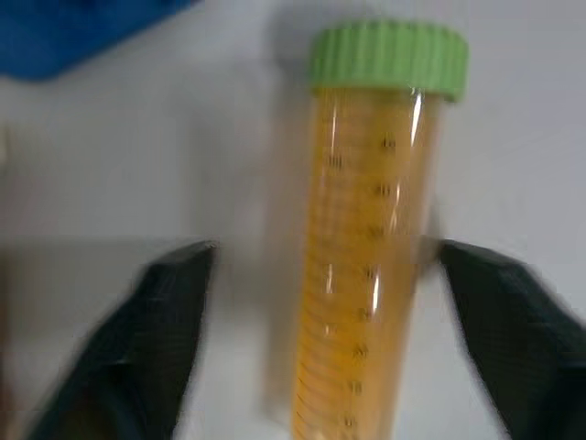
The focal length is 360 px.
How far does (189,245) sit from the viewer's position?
10.9 centimetres

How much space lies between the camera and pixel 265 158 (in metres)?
0.105

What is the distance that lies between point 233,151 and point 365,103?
0.043 meters

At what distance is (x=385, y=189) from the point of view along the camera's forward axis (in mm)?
79

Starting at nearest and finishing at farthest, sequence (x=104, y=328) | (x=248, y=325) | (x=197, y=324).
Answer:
1. (x=104, y=328)
2. (x=197, y=324)
3. (x=248, y=325)

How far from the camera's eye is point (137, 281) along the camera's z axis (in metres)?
0.073

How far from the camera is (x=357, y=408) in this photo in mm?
91

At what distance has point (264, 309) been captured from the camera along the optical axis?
4.47 inches

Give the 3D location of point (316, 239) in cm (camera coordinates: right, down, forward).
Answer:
(0.6, 0.4, 8.8)

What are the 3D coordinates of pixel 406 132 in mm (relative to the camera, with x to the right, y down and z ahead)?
(24, -19, 77)

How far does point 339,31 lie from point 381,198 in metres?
0.037

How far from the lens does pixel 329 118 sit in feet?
0.269

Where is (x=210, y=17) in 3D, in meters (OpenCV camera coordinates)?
(-0.023, -0.056, 0.098)

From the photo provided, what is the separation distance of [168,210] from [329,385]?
0.066m

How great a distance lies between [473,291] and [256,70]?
80 mm

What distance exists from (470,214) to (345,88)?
0.178 feet

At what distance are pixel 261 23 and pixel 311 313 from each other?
0.079 m

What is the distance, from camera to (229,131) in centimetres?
10.4

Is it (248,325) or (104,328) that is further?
(248,325)

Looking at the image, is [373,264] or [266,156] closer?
[373,264]

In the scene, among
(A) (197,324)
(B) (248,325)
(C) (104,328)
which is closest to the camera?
(C) (104,328)

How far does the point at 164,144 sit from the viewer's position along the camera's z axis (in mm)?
105
